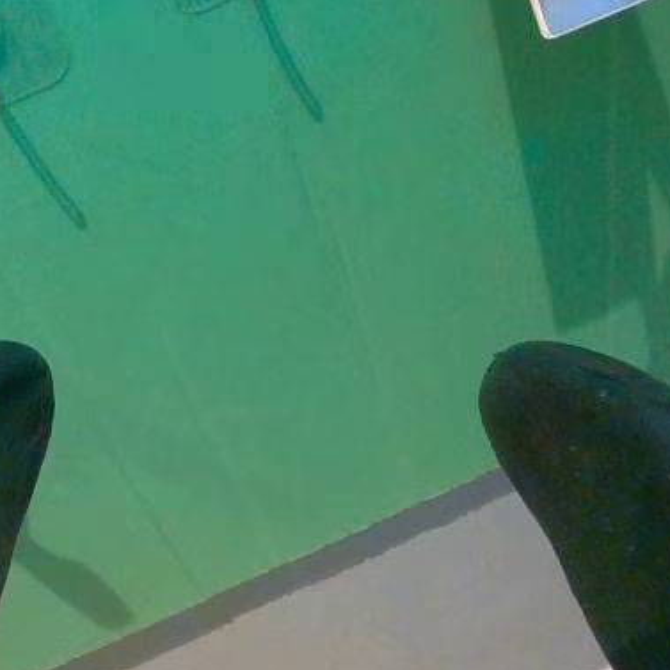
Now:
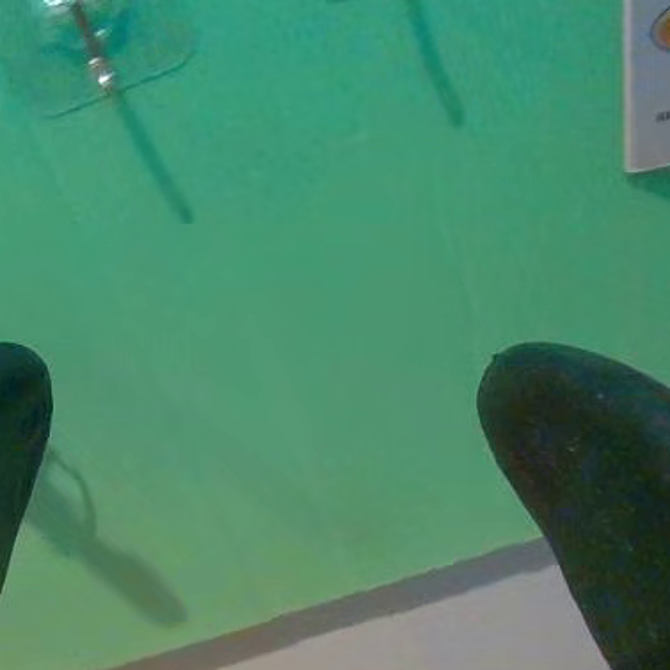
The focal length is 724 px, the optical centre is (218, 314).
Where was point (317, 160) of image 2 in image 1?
[194, 159]
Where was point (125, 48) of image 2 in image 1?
[4, 68]
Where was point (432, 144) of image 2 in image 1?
[296, 138]
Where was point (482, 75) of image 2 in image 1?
[332, 74]
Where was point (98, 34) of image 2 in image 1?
out of view
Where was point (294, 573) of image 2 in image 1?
[221, 551]
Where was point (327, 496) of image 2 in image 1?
[243, 473]
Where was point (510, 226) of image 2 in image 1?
[376, 207]
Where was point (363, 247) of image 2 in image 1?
[246, 236]
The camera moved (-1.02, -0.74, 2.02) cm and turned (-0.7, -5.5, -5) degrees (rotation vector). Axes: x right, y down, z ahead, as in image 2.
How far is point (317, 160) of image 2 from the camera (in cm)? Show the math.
Same point in image 1: (194, 159)
Lens distortion: small
Without the rotation = (194, 159) rotated by (0.7, 5.5, 5) degrees = (278, 151)
Shift in x = 278 − 317 = -39 px
Pixels from centre = 278 − 218 = 60 px
Depth = (focal length × move right − pixels from centre × move ahead) / shift = (724 × (-1.02) − 60 × 2.02) / (-39) = (-738.48 − 121.2) / (-39) = -859.68 / (-39) = 22.0 cm
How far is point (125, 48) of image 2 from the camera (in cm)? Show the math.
Same point in image 1: (4, 68)
Lens distortion: small
Without the rotation = (4, 68) rotated by (0.7, 5.5, 5) degrees = (99, 49)
Shift in x = 99 − 125 = -26 px
Pixels from centre = 99 − 218 = -119 px
Depth = (focal length × move right − pixels from centre × move ahead) / shift = (724 × (-1.02) − (-119) × 2.02) / (-26) = (-738.48 − (-240.38)) / (-26) = -498.1 / (-26) = 19.2 cm
